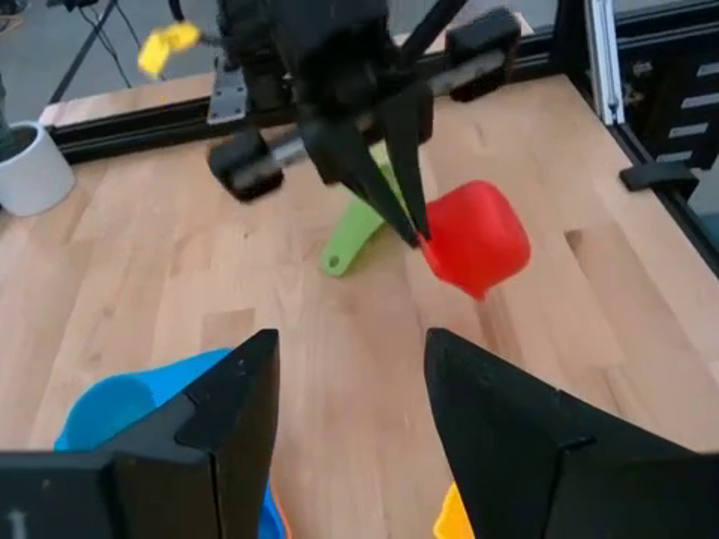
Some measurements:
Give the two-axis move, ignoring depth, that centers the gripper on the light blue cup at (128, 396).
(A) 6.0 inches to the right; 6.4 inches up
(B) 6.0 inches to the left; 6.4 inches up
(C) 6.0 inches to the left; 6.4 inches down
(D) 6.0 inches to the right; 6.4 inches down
C

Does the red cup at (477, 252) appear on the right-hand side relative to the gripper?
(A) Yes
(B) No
A

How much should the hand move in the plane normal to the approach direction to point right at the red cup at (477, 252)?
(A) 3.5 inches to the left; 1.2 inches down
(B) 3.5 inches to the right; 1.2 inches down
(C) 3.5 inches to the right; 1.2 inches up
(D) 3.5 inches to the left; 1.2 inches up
B

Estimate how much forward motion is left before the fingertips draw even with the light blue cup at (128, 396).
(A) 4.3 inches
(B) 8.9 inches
B

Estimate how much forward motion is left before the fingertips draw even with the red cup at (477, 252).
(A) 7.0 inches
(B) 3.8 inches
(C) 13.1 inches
A

